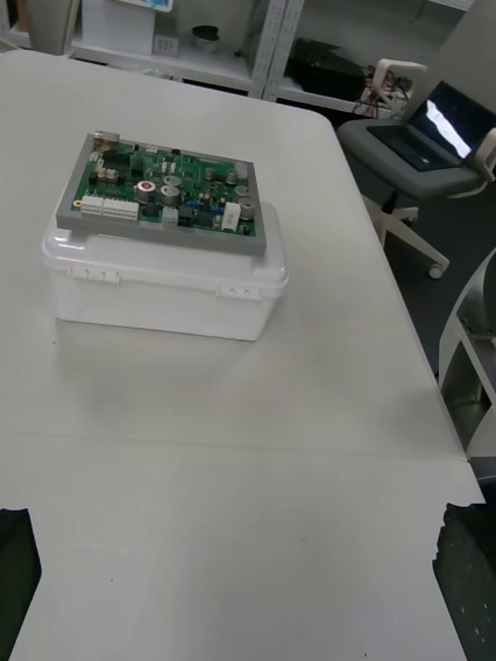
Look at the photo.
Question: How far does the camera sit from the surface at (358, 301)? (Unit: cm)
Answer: about 65.7cm

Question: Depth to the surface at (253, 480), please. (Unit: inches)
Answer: about 17.2in

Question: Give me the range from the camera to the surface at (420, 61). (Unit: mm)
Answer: about 2777mm

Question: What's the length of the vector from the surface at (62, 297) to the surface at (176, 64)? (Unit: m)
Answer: about 2.493m

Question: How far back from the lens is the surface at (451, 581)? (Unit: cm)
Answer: about 10.1cm

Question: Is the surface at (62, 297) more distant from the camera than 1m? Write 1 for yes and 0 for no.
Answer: 0

